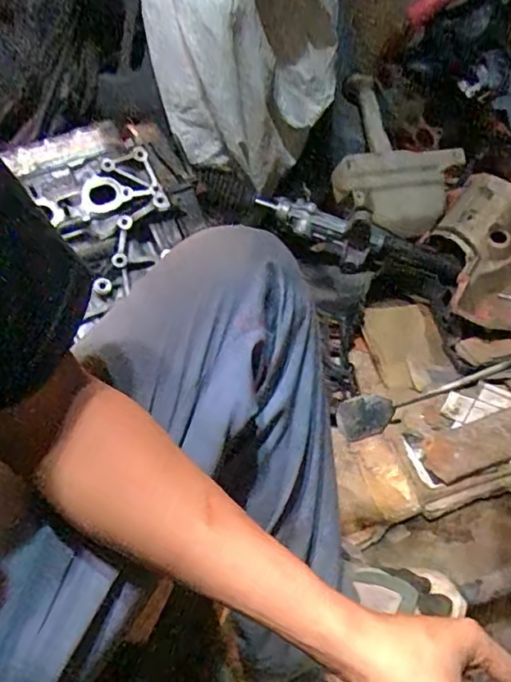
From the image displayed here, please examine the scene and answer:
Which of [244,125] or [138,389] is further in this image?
[244,125]

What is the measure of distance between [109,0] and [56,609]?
0.967m

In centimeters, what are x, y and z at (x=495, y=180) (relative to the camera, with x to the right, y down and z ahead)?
(47.3, -31.3, 107.0)

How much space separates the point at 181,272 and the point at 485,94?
35.54 inches

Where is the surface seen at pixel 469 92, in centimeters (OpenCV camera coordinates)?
(42.4, -49.0, 108.6)

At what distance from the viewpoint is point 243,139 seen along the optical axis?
1056mm

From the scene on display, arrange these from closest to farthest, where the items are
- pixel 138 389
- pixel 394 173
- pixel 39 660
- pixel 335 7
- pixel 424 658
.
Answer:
pixel 424 658
pixel 39 660
pixel 138 389
pixel 335 7
pixel 394 173

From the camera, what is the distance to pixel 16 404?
38.2 centimetres

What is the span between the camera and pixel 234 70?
0.970 m

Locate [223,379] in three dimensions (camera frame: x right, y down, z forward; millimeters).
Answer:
(-24, 30, 426)

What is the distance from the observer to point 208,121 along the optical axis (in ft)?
3.312

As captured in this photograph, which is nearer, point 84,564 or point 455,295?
point 84,564

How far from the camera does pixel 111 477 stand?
1.199 ft

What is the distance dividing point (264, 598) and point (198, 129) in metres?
0.874

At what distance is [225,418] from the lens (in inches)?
16.71

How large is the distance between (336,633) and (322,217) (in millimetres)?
876

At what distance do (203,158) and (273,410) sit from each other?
0.714 metres

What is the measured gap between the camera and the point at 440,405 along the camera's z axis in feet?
3.113

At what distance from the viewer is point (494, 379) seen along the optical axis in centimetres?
98.0

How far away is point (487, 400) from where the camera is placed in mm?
947

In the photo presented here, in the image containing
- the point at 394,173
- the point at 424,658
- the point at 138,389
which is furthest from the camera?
the point at 394,173

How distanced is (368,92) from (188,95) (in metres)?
0.371

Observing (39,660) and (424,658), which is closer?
(424,658)
